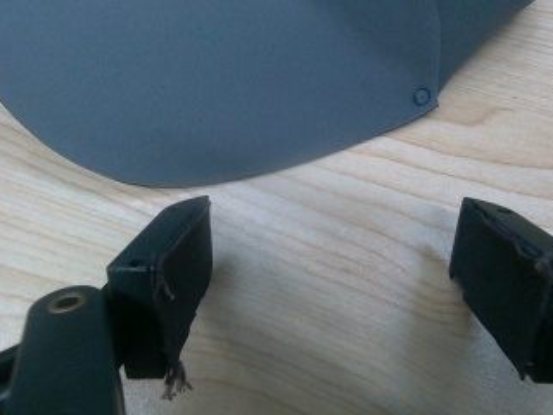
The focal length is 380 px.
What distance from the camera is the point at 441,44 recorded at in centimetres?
12.5

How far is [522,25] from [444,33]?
0.059 meters

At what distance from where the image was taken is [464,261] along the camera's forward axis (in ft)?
0.279

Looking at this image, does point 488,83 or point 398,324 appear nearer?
point 398,324

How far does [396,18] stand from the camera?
0.115m

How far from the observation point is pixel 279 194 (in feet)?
0.392

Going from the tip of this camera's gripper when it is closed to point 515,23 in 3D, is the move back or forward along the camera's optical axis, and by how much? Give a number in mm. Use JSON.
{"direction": "forward", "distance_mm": 41}

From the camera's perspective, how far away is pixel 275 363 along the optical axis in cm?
9.5

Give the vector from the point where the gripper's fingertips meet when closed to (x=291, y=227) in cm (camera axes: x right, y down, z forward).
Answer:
(-1.0, 0.0, 0.2)

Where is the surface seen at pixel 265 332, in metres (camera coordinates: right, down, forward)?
(-0.003, 0.033, 0.099)

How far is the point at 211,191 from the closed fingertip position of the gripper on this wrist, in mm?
38

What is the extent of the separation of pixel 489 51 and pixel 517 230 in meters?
0.109

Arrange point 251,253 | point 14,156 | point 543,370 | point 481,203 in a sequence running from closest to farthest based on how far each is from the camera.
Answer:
1. point 543,370
2. point 481,203
3. point 251,253
4. point 14,156

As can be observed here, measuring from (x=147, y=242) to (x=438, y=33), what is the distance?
0.111 m

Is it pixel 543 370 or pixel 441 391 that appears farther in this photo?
pixel 441 391

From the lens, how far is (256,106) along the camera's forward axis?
0.118m

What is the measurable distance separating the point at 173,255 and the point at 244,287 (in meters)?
0.038

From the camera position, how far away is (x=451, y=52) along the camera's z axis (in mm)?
130

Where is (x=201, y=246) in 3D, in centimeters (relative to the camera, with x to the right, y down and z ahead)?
(-1.7, 0.9, 8.6)

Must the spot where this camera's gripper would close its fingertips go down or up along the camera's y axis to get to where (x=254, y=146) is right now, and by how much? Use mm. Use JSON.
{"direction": "up", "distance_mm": 26}

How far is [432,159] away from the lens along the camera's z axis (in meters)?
0.122

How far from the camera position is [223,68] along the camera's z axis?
0.115m

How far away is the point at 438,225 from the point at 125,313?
0.088 meters

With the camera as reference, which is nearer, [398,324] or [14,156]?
[398,324]

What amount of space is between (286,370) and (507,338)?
5.1 cm

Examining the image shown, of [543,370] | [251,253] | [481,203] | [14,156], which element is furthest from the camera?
[14,156]

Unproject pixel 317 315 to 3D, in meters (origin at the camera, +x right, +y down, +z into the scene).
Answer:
(0.011, 0.029, 0.101)
